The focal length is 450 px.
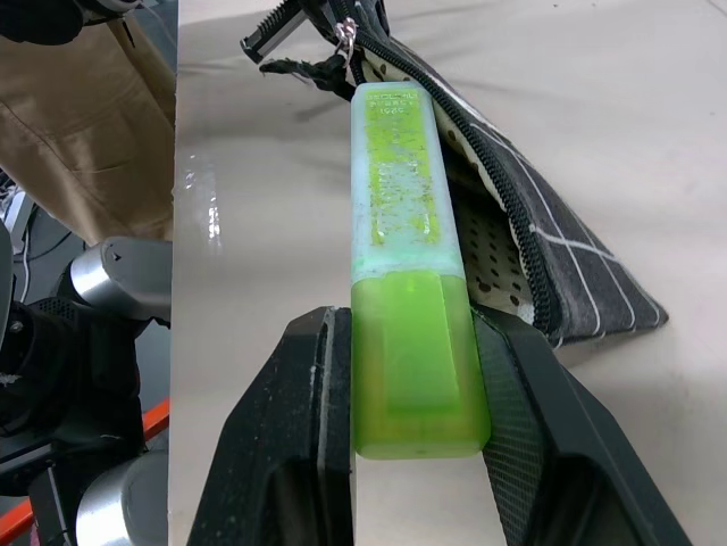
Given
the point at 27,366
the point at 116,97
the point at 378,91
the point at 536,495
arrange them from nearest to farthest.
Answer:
the point at 536,495
the point at 378,91
the point at 27,366
the point at 116,97

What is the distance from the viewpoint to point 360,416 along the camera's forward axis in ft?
0.25

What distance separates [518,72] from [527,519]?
0.31 m

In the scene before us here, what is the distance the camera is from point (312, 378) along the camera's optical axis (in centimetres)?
6.7

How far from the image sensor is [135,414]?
1.179ft

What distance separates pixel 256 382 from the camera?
67mm

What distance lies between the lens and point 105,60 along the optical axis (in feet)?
1.98

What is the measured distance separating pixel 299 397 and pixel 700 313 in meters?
0.21

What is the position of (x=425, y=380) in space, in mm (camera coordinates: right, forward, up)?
(12, 77, -19)

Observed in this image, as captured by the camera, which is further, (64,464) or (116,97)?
(116,97)

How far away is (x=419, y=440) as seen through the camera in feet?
0.24

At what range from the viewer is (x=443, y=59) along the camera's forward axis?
32.3cm

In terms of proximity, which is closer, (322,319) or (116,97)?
(322,319)

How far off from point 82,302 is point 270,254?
0.22 m

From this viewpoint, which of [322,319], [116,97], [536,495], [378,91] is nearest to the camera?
[536,495]

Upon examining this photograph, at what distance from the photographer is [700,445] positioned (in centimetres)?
17.4

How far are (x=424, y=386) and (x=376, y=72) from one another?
0.407 feet

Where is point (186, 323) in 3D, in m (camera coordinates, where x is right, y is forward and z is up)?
(-0.095, 0.246, -0.029)

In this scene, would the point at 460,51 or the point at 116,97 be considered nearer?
the point at 460,51

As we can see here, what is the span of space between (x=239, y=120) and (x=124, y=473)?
0.26 m

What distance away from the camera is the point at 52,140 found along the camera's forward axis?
1.954 feet

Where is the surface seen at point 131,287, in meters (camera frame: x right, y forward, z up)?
(-0.204, 0.397, -0.014)

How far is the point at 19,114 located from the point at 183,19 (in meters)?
0.29
